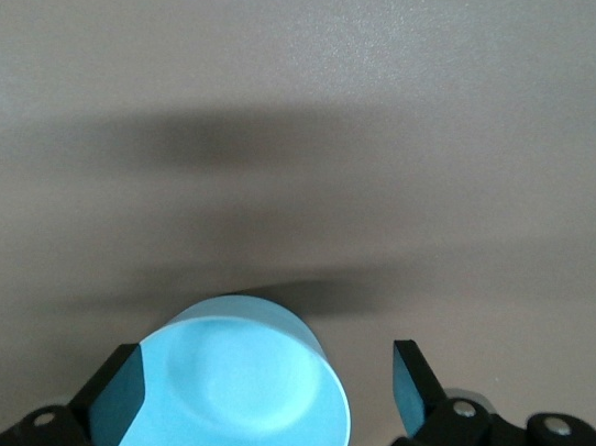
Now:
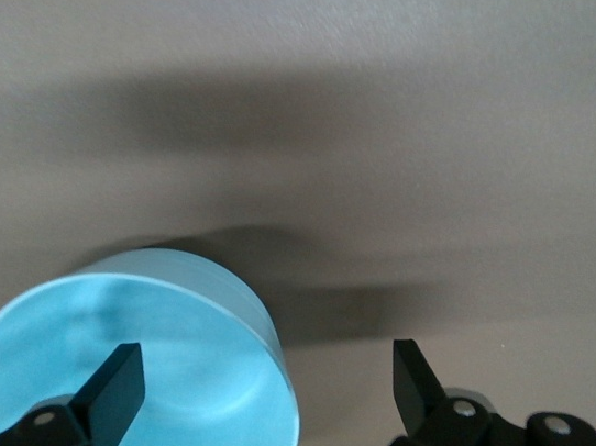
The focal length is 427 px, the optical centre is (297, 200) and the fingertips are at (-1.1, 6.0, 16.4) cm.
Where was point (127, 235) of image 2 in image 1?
[194, 293]
